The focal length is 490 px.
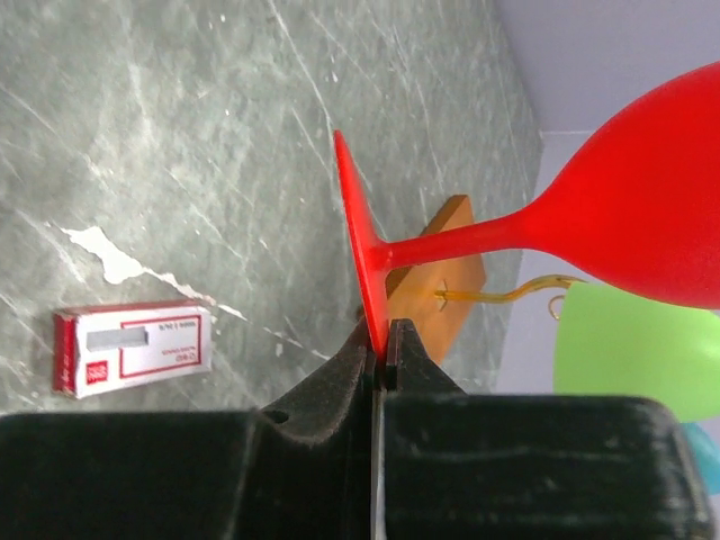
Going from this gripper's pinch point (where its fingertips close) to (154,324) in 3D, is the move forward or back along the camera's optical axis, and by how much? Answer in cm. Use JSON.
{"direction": "forward", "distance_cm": 10.1}

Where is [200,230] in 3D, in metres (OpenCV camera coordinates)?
(-0.089, -0.023, 0.286)

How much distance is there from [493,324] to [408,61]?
38.0 centimetres

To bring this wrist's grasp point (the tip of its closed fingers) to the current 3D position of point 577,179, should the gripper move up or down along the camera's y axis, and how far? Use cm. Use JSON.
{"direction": "up", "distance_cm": 4.5}

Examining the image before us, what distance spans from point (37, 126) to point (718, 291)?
0.26 metres

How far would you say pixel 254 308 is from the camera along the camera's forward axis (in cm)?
32.2

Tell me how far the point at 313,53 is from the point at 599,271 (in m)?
0.28

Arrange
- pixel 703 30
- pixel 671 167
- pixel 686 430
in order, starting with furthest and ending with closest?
1. pixel 703 30
2. pixel 686 430
3. pixel 671 167

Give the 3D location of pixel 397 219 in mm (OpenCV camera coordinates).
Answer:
(36, -47, 456)

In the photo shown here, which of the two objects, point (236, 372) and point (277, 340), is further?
point (277, 340)

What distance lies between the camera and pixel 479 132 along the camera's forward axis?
59.8 cm

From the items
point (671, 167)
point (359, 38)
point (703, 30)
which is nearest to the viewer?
point (671, 167)

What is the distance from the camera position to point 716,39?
57.8 centimetres

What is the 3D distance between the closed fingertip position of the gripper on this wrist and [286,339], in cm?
20.8

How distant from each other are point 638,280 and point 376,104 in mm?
322

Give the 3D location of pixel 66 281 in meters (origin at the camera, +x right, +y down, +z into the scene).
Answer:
(-0.131, 0.005, 0.232)

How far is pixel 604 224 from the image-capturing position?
0.432 feet

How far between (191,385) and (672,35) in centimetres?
69.6

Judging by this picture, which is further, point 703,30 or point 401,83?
point 703,30

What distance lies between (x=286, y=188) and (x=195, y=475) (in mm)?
316

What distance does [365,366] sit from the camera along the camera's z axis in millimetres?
101

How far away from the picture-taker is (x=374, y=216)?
423mm

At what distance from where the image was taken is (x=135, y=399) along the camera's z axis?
0.26 m

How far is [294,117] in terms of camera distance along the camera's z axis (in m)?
0.34

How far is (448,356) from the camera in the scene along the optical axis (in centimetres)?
56.0

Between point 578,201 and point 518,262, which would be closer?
point 578,201

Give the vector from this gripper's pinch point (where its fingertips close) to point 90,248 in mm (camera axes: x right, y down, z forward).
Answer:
(-134, -28, 90)
